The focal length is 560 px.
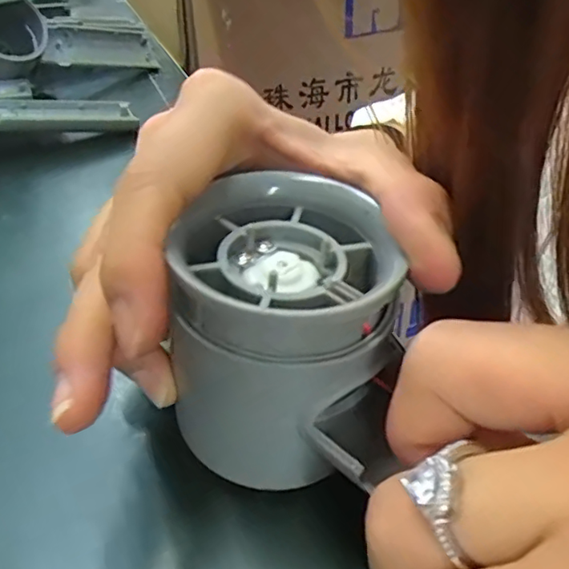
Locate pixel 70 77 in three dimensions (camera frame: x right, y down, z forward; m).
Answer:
(-0.169, -0.163, 0.421)

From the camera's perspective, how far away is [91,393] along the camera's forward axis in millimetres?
118

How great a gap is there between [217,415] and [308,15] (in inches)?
16.75

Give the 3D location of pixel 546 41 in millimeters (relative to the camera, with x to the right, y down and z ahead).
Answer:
(58, -54, 127)

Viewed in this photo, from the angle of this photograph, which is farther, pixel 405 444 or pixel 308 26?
pixel 308 26

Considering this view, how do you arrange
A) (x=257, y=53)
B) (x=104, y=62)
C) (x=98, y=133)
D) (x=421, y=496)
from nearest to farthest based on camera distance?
(x=421, y=496) → (x=98, y=133) → (x=104, y=62) → (x=257, y=53)

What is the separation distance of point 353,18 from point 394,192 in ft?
1.33

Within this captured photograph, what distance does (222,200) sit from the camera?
146mm

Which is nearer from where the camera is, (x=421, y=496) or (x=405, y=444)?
(x=421, y=496)

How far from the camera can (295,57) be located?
0.49m

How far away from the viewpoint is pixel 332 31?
486 millimetres

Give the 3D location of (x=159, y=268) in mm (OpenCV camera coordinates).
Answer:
(-26, -3, 114)

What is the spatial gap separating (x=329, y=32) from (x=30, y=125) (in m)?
0.29

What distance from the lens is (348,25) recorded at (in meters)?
0.48

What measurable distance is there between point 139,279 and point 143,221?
14mm

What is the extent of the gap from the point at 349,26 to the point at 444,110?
1.249 feet

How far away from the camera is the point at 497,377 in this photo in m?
0.10

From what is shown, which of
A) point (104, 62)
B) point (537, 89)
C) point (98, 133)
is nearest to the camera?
point (537, 89)

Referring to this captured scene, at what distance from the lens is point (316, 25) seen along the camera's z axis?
48.2cm

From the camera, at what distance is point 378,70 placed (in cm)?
52.7

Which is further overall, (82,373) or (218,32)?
(218,32)

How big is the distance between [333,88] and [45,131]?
29.1 centimetres

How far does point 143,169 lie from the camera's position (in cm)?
12.0
